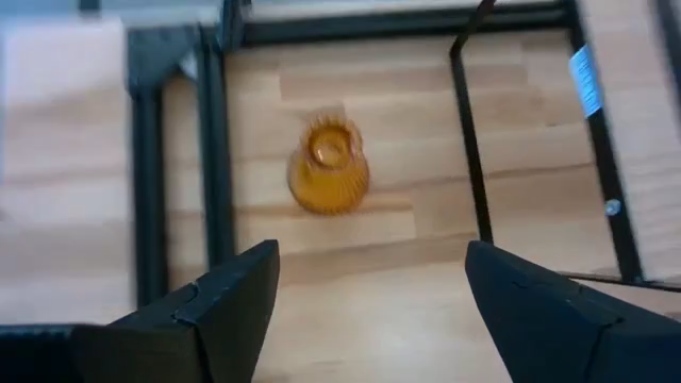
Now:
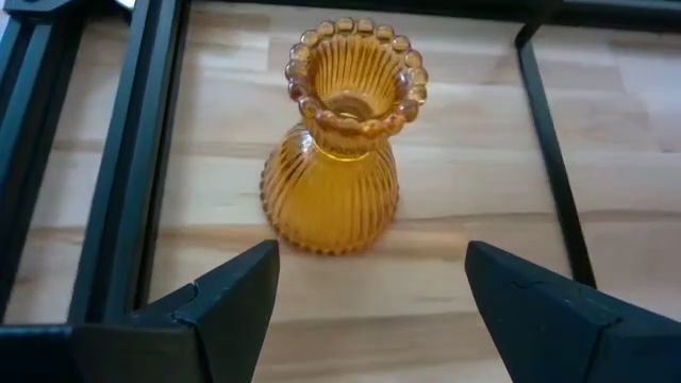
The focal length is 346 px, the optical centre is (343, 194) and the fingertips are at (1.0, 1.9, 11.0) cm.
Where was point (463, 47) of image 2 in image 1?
[412, 63]
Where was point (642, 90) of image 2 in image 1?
[539, 80]
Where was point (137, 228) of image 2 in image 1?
[226, 210]
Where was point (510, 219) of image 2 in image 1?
[439, 183]
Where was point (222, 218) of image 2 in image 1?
[269, 199]
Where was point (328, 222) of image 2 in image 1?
[327, 200]
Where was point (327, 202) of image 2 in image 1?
[325, 190]
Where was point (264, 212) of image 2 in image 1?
[291, 193]
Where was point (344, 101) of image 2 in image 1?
[328, 147]
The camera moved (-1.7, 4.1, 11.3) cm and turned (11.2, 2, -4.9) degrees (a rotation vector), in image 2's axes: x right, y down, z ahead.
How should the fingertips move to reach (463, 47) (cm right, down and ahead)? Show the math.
Match in image 1: (412, 63)
Lens distortion: small
With the camera's turn undone = (412, 63) rotated by (-11.2, -2, 4.9) degrees = (404, 142)
Parallax in y = 142 - 47 = 95 px
Pixels from centre = 142 - 194 = -52 px
Depth = (focal length * move down - pixels from centre * move ahead) / parallax = (346 * 4.1 - (-52) * 11.3) / 95 = (1418.6 - (-587.6)) / 95 = 2006.2 / 95 = 21.1 cm
Right of the camera = (x - centre x) * depth / focal length = (463 - 343) * 21.1 / 346 = 7.3 cm
Down from the camera = (y - centre y) * depth / focal length = (47 - 194) * 21.1 / 346 = -9.0 cm
Offset = (right, down, depth) - fingertips = (7.3, -9.0, 21.1) - (1.0, 1.9, 11.0) = (6.3, -10.9, 10.1) cm
Between the fingers? no
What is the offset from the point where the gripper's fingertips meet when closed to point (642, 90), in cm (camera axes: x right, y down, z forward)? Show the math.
Match in image 1: (539, 80)
Lens distortion: small
With the camera's turn undone = (539, 80) rotated by (-11.2, -2, 4.9) degrees = (522, 168)
Parallax in x = 522 - 642 = -120 px
Pixels from centre = 522 - 343 = 179 px
Depth = (focal length * move right - pixels from centre * move ahead) / parallax = (346 * (-1.7) - 179 * 11.3) / (-120) = (-588.2 - 2022.7) / (-120) = -2610.9 / (-120) = 21.8 cm
Right of the camera: about 19.1 cm
Down from the camera: about -6.6 cm
Offset = (right, down, depth) - fingertips = (19.1, -6.6, 21.8) - (1.0, 1.9, 11.0) = (18.1, -8.5, 10.8) cm
Between the fingers? no
